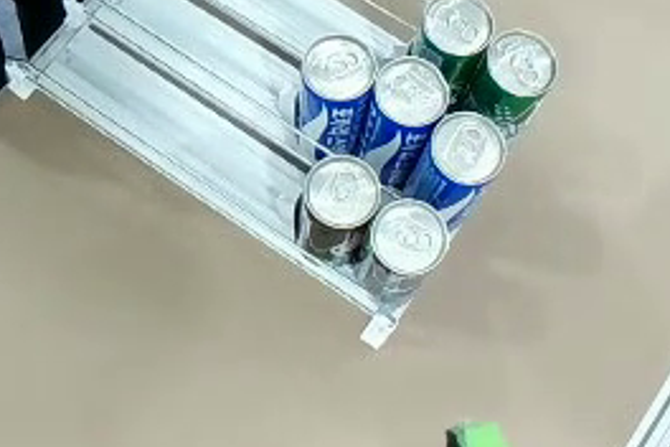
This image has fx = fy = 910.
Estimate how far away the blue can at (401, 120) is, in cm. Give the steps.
True size ≈ 4.8 cm
Edge pixels: (370, 104), (431, 136)
Apparent size = √((431 - 370)² + (136 - 104)²) = 69 px
Depth = focal length × true size / apparent size = 910 × 4.8 / 69 = 63.3 cm
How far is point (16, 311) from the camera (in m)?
0.712
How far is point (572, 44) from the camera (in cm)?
76.4
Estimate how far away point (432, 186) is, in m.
0.623
